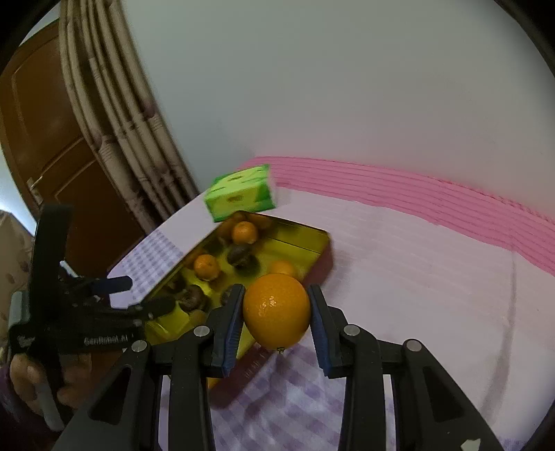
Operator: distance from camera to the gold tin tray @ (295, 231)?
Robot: approx. 11.2 inches
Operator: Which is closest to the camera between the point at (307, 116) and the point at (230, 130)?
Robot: the point at (307, 116)
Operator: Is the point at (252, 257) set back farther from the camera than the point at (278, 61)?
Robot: no
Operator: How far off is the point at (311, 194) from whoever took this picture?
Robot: approx. 16.0 inches
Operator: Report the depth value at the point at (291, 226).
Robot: approx. 11.1 inches
